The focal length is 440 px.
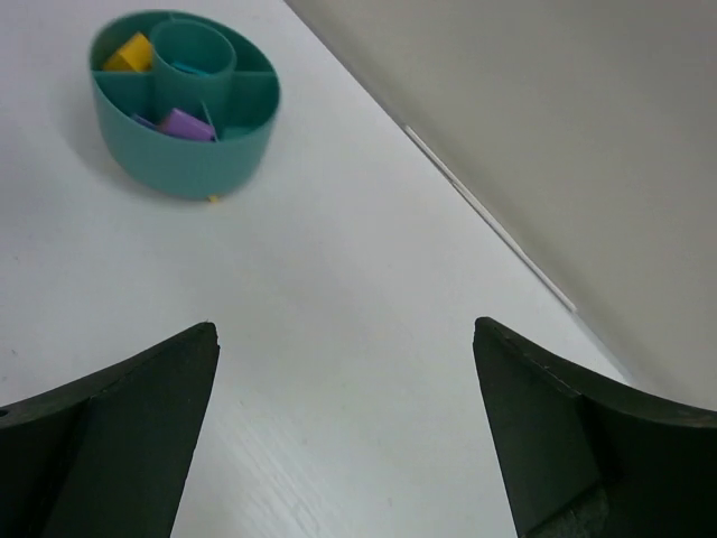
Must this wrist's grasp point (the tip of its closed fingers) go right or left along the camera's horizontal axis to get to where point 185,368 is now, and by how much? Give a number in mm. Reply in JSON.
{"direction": "left", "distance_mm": 43}

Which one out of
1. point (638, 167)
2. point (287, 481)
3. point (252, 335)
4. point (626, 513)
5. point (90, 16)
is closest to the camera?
point (626, 513)

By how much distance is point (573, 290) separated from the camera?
559 mm

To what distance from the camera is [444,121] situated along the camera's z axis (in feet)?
1.877

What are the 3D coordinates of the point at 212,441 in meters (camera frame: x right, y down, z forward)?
(-0.112, 0.127, 0.332)

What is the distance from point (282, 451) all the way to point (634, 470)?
32.3cm

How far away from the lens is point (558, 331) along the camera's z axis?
52.4 centimetres

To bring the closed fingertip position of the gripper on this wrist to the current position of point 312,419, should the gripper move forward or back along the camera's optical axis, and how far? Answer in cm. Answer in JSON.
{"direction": "forward", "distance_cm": 21.9}

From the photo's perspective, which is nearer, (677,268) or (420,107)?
(677,268)

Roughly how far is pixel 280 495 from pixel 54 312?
0.220 metres

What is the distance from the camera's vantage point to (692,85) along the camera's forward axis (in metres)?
0.377

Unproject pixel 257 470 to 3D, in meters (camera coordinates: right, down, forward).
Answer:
(-0.079, 0.150, 0.335)

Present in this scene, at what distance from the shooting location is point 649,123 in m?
0.412

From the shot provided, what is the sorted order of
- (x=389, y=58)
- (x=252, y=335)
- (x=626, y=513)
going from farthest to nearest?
(x=389, y=58) > (x=252, y=335) > (x=626, y=513)

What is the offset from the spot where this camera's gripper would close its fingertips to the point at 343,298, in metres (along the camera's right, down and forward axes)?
(-0.012, 0.007, 0.282)

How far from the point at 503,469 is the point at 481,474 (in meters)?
0.321

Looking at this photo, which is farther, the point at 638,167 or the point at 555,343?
the point at 555,343

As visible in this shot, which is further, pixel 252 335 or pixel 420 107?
pixel 420 107

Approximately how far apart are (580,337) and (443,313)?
195 mm

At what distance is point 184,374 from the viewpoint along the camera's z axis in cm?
12.0

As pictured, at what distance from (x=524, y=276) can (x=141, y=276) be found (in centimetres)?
42.3

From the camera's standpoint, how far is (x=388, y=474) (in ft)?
1.218

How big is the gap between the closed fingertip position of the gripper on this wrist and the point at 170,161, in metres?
0.262

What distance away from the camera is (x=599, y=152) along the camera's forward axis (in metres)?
0.456

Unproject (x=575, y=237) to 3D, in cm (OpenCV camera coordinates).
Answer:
(25.4, -4.1, 52.1)

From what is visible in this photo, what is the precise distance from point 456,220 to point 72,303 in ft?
1.330

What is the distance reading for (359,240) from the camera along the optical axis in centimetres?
47.1
